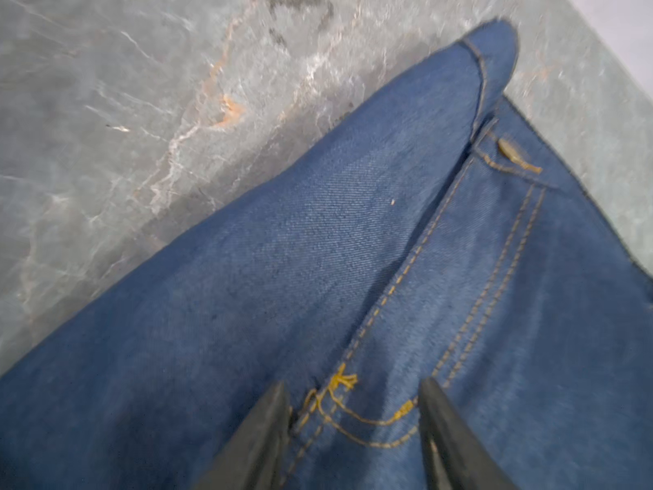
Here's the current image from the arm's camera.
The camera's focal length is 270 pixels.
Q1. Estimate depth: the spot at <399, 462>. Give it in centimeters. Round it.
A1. 12 centimeters

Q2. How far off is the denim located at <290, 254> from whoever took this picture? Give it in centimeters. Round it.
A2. 12 centimeters

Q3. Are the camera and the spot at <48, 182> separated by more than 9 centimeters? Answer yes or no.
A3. yes

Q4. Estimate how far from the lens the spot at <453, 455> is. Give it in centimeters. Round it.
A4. 6 centimeters

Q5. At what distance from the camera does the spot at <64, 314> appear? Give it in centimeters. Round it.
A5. 12 centimeters

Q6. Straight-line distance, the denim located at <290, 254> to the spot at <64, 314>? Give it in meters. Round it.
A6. 0.10 meters

